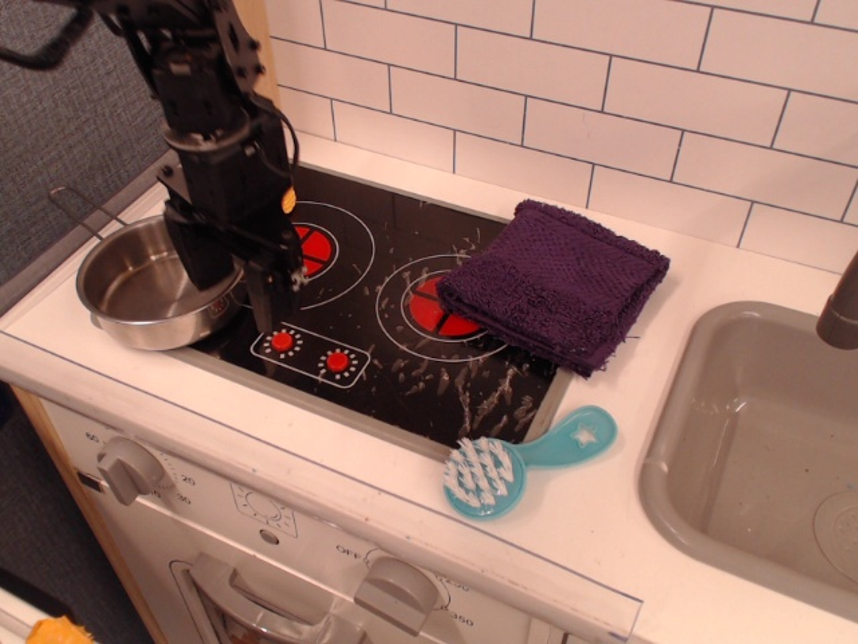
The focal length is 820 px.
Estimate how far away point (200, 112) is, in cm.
36.5
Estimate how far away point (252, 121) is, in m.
0.385
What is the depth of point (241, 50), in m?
0.363
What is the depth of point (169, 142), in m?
0.372
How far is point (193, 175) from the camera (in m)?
0.393
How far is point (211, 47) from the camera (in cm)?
36.2
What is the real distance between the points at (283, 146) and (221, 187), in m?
0.041
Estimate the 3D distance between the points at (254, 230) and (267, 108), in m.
0.059
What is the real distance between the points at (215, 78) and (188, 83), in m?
0.012
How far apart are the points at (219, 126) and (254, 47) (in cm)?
4.4
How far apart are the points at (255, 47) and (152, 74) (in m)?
0.049
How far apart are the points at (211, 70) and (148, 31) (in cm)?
3.8
